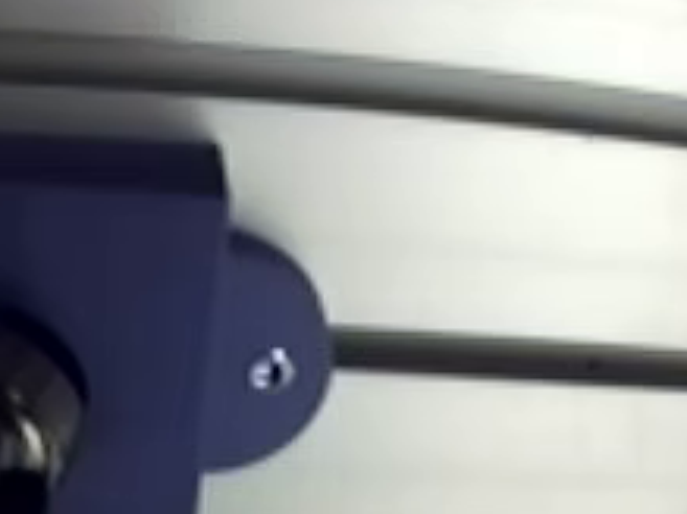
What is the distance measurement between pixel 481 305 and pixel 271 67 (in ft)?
0.191

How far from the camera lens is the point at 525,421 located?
233mm

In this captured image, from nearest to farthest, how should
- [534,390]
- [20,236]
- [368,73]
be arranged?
[20,236] < [368,73] < [534,390]

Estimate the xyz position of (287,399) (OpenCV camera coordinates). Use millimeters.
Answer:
(-10, 25, 211)

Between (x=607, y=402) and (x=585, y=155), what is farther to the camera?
(x=607, y=402)

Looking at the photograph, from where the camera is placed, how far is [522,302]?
22.2 cm

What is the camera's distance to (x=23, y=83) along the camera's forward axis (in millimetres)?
194

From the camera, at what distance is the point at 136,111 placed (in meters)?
0.197

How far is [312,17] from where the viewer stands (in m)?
0.195

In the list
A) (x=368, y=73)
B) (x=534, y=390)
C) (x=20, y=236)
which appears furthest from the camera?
(x=534, y=390)

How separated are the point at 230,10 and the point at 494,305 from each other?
7.3 cm

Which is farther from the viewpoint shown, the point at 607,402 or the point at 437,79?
the point at 607,402

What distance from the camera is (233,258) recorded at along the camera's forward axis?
20.2cm

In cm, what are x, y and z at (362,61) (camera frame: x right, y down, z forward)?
(0.3, -3.3, 20.3)

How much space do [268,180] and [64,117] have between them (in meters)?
0.036

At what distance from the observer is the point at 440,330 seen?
228mm

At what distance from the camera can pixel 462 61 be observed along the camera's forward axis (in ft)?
0.660

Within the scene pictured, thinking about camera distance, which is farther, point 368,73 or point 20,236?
point 368,73

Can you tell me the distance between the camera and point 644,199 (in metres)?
0.217

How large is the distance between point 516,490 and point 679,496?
0.124ft

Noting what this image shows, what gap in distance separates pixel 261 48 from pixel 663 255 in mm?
84

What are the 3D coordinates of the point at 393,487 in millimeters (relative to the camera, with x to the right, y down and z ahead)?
(10, 45, 235)

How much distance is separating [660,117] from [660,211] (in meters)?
0.017
